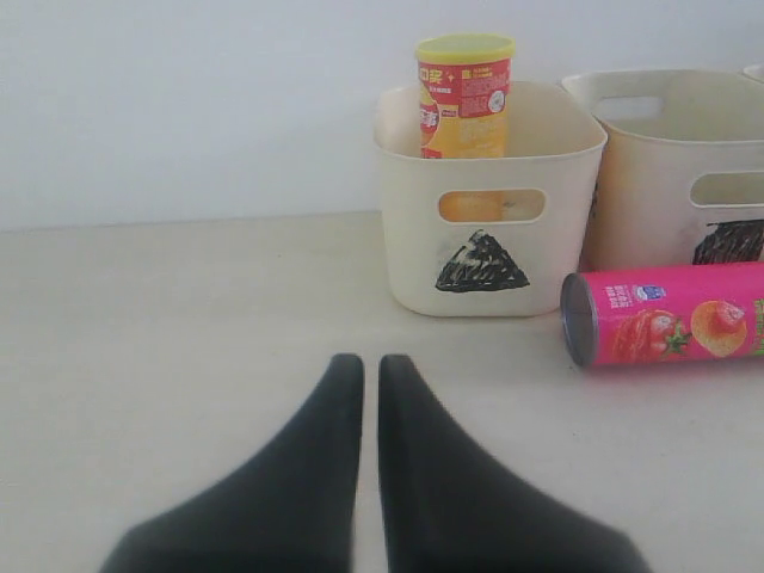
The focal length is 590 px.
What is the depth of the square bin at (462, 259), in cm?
44.7
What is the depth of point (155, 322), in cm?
50.6
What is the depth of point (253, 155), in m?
0.66
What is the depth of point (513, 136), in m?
0.63
